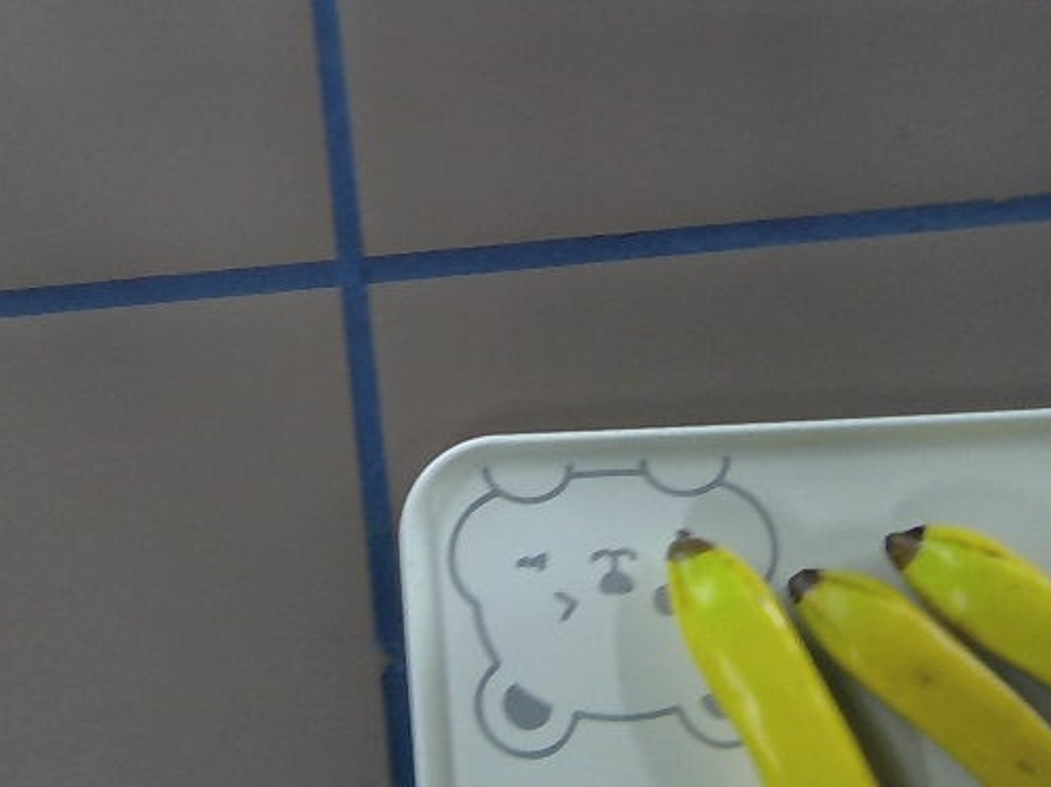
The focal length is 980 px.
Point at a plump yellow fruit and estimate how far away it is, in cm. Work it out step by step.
Pixel: (756, 665)
Edges: (713, 695), (804, 645)
Span in the image = √((804 - 713)² + (695 - 645)²) = 104 px
Real span ≈ 3.3 cm
Depth = focal length × real span / span in the image = 980 × 3.3 / 104 = 31.1 cm
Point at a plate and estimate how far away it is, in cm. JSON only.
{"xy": [550, 671], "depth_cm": 33.8}
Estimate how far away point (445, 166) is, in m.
0.360
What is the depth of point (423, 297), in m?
0.354
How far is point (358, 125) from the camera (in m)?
0.362
